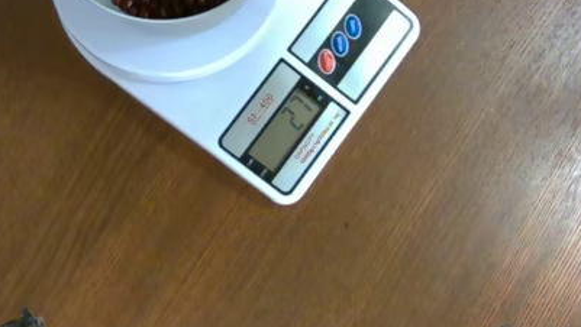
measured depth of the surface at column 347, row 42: 0.306 meters.
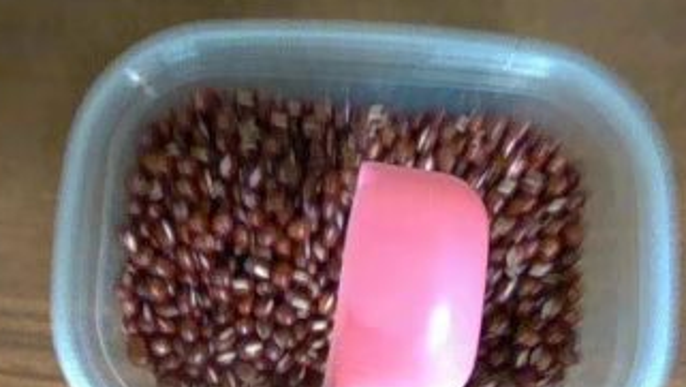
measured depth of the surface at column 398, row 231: 0.105 meters.
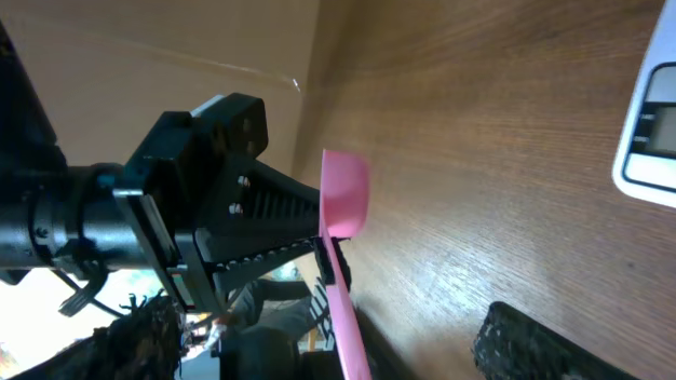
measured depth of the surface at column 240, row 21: 0.764 meters.
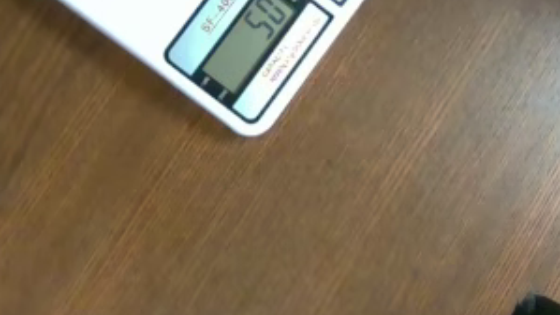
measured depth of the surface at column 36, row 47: 0.297 meters.
